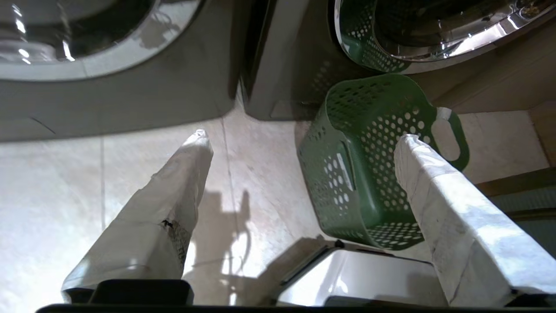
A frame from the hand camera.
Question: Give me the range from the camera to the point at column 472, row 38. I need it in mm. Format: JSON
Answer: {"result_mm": 619}

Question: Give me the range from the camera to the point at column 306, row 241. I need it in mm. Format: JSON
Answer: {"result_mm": 825}

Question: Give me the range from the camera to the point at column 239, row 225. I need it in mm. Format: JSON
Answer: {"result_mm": 801}

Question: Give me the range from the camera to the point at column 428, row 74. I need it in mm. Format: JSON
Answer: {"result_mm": 796}

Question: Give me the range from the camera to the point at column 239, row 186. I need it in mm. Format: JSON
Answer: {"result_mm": 833}

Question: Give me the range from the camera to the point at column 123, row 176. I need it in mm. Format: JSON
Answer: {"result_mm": 776}

